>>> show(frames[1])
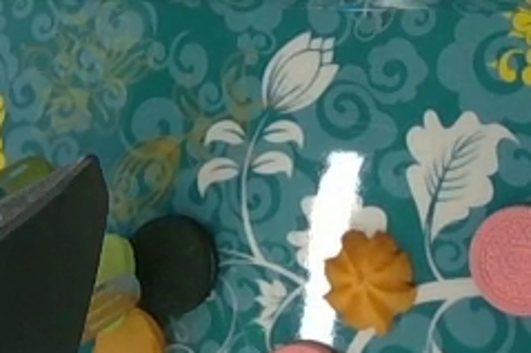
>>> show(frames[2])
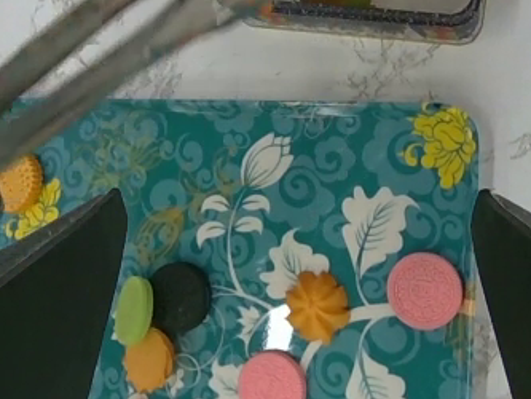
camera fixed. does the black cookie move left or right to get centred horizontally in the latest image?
Right.
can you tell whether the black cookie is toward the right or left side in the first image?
Left.
